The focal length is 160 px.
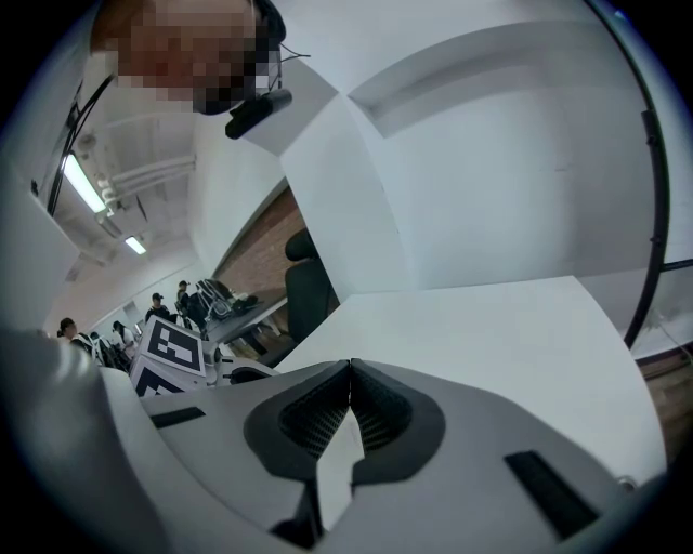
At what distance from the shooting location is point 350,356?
393mm

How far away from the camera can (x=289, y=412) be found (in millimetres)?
52

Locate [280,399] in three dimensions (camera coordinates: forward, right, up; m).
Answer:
(0.055, -0.027, -0.051)

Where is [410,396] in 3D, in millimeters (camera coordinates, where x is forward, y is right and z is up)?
(56, 27, -50)

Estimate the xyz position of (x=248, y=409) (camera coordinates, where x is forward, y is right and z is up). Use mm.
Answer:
(46, -37, -51)

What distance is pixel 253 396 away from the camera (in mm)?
54

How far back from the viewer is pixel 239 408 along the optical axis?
45mm

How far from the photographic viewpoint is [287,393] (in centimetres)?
6.0

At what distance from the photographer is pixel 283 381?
2.73 inches

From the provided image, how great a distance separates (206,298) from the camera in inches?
49.69

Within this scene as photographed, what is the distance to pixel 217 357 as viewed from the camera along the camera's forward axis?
13.9 cm

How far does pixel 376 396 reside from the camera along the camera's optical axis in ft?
0.233
